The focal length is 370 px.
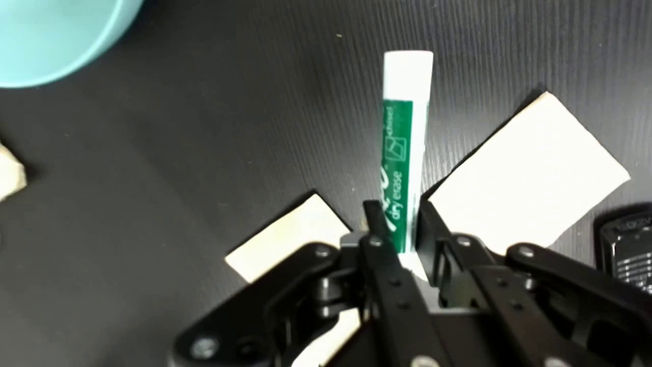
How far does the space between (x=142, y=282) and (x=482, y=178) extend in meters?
0.305

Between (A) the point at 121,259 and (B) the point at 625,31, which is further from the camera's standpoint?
(A) the point at 121,259

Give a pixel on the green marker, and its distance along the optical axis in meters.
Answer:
[404,152], 0.145 meters

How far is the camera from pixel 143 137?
0.280 meters

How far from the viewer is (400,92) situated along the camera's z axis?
138 millimetres

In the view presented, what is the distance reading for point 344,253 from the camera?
0.128 m

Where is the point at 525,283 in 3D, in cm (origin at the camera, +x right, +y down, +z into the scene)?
(6.1, 3.0, 11.5)

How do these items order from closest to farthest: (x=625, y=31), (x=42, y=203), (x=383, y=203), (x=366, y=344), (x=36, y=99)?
(x=366, y=344)
(x=383, y=203)
(x=625, y=31)
(x=36, y=99)
(x=42, y=203)

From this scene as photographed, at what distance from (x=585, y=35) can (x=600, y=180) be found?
0.354 feet

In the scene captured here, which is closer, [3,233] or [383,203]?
[383,203]

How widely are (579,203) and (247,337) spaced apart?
294mm

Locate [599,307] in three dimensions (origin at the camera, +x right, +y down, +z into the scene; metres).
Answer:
(0.072, 0.032, 0.099)

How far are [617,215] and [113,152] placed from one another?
39.2 cm

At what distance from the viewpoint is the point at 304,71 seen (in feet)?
0.834

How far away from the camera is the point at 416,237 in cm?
15.9

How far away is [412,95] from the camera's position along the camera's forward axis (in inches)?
5.39

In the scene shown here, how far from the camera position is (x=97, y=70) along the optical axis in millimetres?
260

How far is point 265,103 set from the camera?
265 mm
